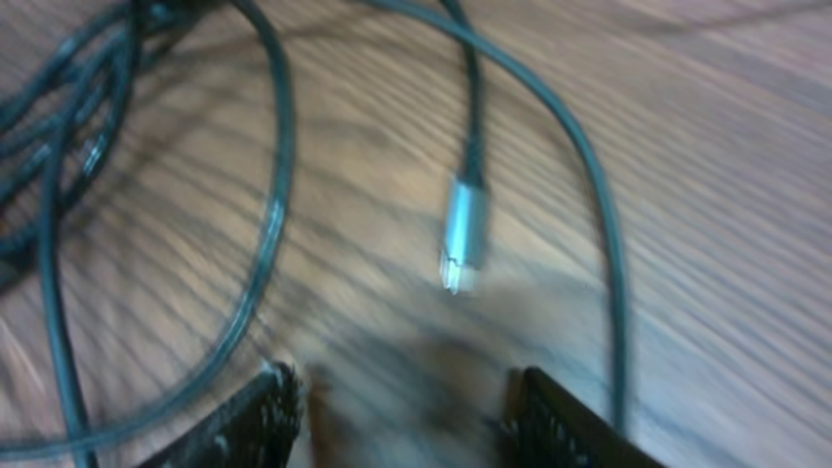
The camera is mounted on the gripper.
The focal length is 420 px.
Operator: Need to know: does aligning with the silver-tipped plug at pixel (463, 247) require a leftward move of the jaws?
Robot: No.
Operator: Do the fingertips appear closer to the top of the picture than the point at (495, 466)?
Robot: Yes.
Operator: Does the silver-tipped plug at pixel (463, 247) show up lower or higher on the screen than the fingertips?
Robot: Higher.
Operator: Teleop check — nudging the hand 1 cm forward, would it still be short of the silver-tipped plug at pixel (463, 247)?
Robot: Yes.
